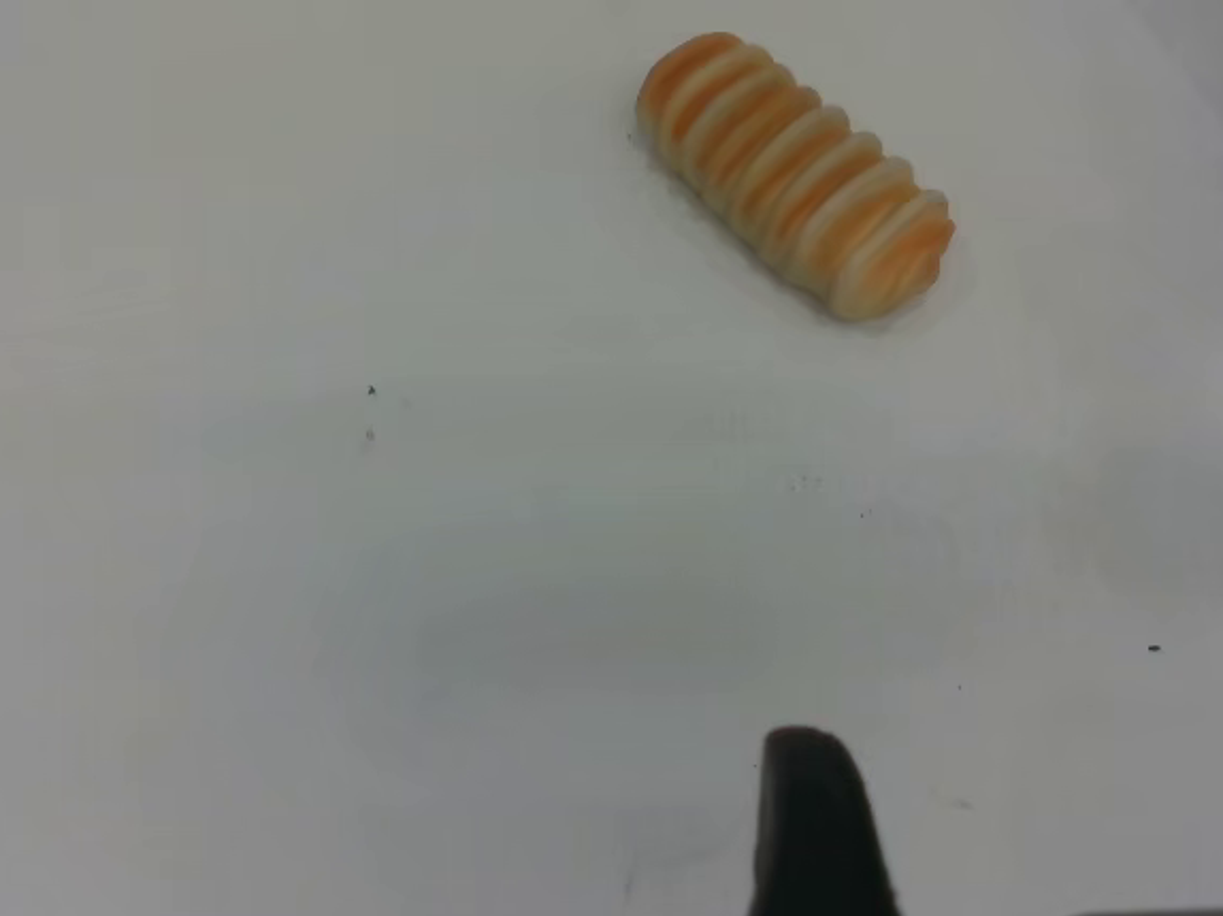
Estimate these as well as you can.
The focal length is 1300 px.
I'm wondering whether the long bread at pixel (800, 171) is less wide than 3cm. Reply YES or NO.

NO

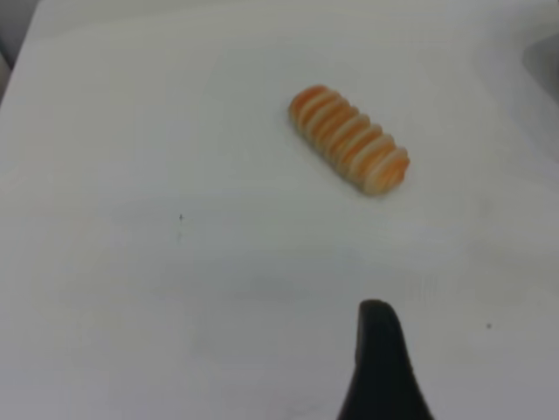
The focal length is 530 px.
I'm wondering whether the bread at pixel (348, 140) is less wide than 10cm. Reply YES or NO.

YES

